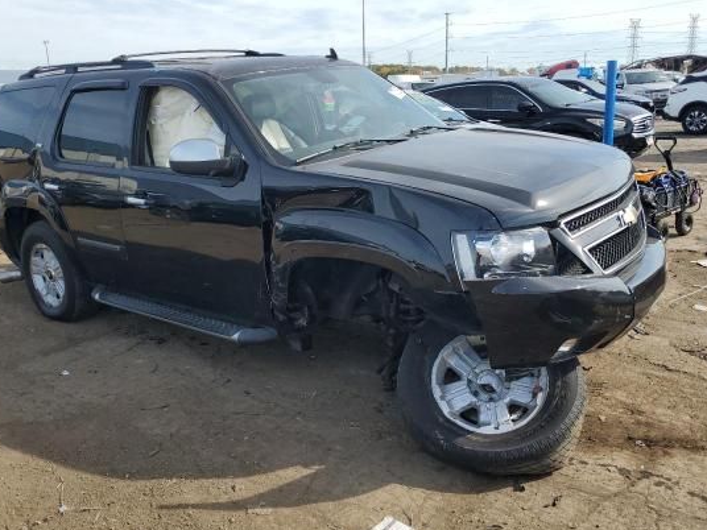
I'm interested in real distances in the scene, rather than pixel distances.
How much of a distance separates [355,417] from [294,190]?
132cm

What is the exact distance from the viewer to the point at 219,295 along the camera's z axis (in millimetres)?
4272

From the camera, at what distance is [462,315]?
307cm

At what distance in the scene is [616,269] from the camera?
11.0 ft

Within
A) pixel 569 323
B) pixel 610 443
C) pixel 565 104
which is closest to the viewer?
pixel 569 323

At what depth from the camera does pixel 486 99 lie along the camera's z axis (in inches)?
465

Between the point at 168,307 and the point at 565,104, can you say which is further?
the point at 565,104

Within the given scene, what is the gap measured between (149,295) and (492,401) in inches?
101

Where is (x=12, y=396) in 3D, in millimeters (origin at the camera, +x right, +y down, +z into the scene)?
(-2190, 843, 4533)

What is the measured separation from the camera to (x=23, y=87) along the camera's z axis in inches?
230

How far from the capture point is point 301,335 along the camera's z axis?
13.1ft

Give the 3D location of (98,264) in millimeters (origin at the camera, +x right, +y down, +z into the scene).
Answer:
(-1867, -4, 5167)

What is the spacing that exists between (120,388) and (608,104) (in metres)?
7.26

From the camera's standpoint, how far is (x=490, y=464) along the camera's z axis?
126 inches

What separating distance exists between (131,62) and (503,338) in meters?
3.41

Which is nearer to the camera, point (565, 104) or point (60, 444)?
point (60, 444)

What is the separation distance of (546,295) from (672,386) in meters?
1.64

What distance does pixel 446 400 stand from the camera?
3.42m

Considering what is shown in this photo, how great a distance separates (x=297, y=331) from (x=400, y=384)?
2.51 ft

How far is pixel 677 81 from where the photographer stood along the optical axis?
2820cm

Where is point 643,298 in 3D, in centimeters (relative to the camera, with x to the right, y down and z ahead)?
(135, 16, 328)

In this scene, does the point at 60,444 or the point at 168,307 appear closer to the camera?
the point at 60,444

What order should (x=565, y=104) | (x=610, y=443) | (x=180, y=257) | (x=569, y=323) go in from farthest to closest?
(x=565, y=104)
(x=180, y=257)
(x=610, y=443)
(x=569, y=323)
